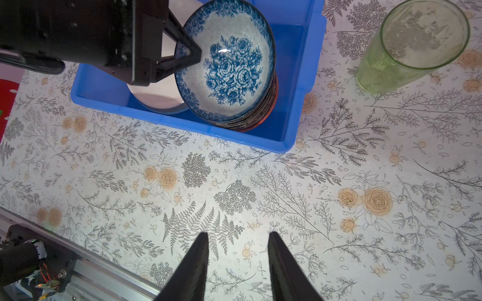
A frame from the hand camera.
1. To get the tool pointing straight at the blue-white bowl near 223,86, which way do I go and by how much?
0.017 metres to the left / 0.053 metres up
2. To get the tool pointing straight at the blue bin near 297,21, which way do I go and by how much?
0.109 metres to the right / 0.139 metres up
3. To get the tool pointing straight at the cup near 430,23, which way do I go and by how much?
0.228 metres to the right / 0.119 metres up
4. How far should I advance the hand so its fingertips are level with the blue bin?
0.302 metres
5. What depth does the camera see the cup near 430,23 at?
0.197 metres
